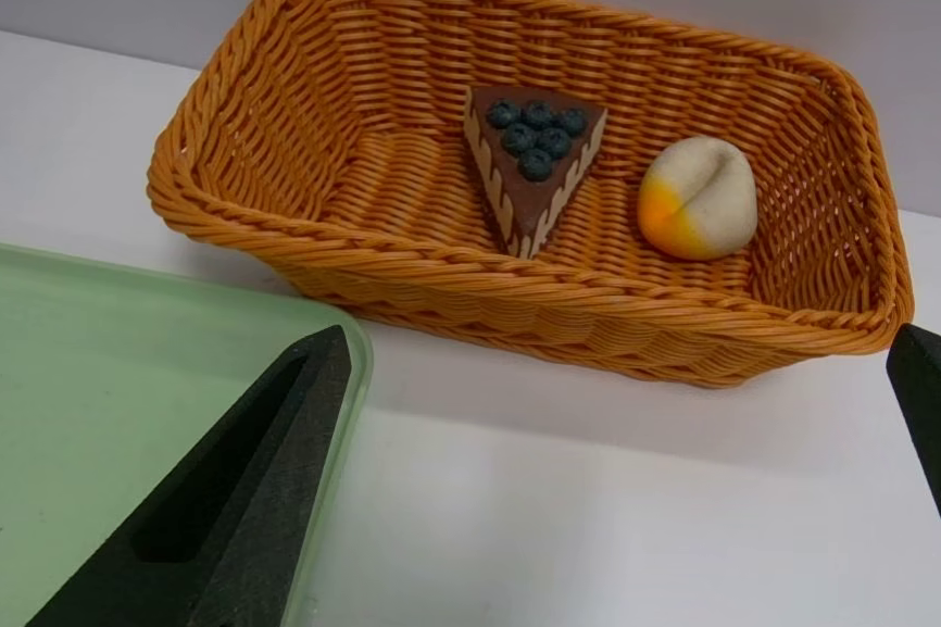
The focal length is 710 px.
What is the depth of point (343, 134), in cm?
37.6
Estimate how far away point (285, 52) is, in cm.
32.8
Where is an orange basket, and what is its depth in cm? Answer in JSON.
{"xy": [527, 298], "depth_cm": 25.3}
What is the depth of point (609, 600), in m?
0.280
